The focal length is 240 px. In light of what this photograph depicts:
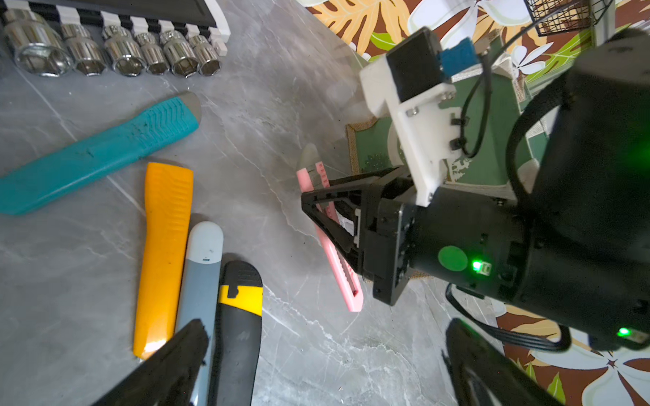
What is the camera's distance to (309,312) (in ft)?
0.909

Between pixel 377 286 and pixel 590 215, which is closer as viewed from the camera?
pixel 590 215

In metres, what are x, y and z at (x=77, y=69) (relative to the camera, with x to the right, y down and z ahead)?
(-0.193, -0.098, 0.187)

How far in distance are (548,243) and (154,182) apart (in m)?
0.258

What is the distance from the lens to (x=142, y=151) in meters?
0.198

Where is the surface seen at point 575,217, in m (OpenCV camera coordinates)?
(0.095, 0.005, 0.092)

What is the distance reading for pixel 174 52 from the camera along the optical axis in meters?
0.230

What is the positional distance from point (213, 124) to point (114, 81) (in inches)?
3.29

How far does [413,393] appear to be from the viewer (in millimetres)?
359

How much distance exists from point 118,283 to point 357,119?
1.344ft

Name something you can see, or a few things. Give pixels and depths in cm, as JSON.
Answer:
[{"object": "teal knife", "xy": [92, 158], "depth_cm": 17.6}]

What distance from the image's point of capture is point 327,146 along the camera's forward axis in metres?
0.380

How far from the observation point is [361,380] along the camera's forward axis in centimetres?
30.1

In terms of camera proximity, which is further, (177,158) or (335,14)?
(335,14)

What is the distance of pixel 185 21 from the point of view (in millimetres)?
251

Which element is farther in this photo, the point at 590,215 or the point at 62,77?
the point at 62,77

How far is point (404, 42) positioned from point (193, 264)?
0.211 meters

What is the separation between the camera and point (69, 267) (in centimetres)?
16.4
